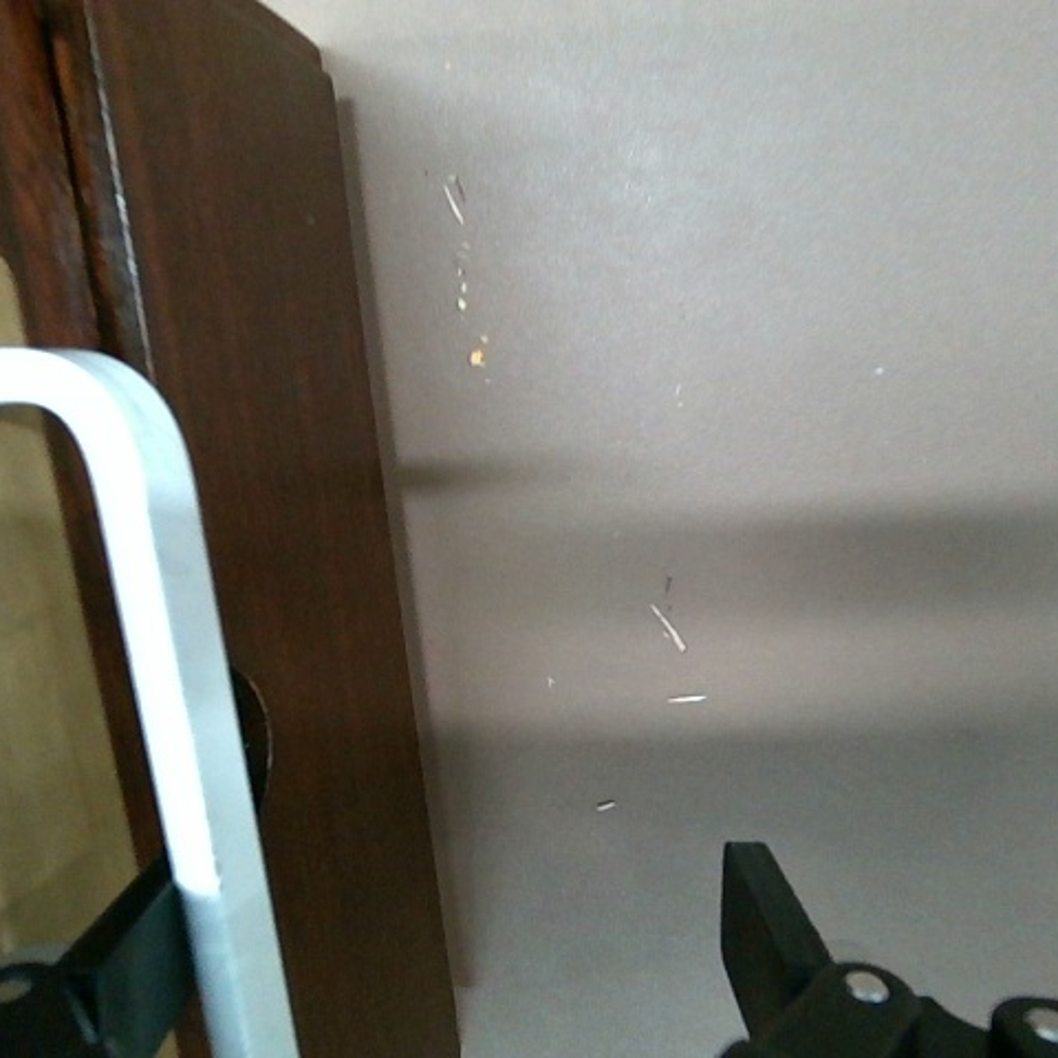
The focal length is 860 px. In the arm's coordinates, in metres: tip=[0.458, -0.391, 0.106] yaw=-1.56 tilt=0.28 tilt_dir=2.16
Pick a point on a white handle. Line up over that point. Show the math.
White handle: at (168, 662)
Going straight down, the gripper lands at: (579, 648)
Error right in the picture ≈ -0.029 m
Error up in the picture ≈ 0.055 m
Picture right, in the arm's axes = (cos(yaw), sin(yaw)) = (cos(-1.56), sin(-1.56)) = (0.011, -1.000)
Picture up, in the arm's axes = (-sin(yaw), cos(yaw)) = (1.000, 0.011)
Move = error right × picture right + error up × picture up = -0.029 × (0.011, -1.000) + 0.055 × (1.000, 0.011) = (0.055, 0.030) m
New position = tip + move = (0.458, -0.391) + (0.055, 0.030) = (0.513, -0.361) m
Length of the move = √(0.055² + 0.030²) = 0.063 m
Lined up to begin with (within 0.02 m)? 0.063 ≥ 0.02, so no
